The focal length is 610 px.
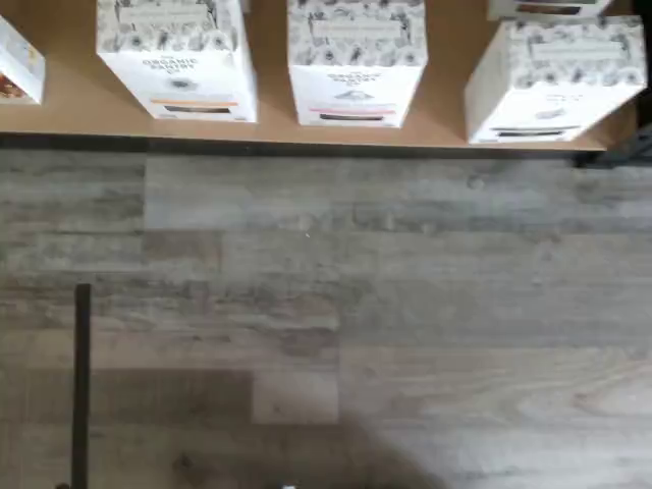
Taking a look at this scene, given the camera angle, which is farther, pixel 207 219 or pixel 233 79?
pixel 207 219

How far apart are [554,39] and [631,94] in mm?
92

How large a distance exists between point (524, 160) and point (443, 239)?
5.78 inches

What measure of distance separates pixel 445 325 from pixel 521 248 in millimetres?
138

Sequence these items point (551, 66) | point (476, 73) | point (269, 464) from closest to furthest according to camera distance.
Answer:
point (551, 66) < point (476, 73) < point (269, 464)

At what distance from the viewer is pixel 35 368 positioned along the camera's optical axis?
758 mm

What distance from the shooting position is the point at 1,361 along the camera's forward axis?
0.759 m

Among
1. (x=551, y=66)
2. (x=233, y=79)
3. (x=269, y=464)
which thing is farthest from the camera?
(x=269, y=464)

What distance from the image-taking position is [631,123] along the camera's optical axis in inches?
28.35

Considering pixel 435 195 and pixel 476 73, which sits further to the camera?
pixel 435 195

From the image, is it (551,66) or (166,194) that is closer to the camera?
(551,66)

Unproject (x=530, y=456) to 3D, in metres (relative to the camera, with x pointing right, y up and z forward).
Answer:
(0.236, -0.243, 0.748)

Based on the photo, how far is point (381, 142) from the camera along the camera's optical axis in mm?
723

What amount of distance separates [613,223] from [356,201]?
1.075 feet

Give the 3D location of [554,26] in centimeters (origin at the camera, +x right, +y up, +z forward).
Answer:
(19.1, 19.9, 53.9)

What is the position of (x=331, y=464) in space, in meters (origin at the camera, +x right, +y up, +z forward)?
(-0.004, -0.252, 0.746)

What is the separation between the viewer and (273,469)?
74.5 cm

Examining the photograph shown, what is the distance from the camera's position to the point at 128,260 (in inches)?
30.41

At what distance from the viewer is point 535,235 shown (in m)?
0.781

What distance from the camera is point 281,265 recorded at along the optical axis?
30.43 inches

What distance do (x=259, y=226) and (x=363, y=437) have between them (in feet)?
0.954

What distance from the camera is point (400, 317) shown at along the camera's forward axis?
0.766 meters

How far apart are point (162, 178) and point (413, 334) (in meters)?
0.373
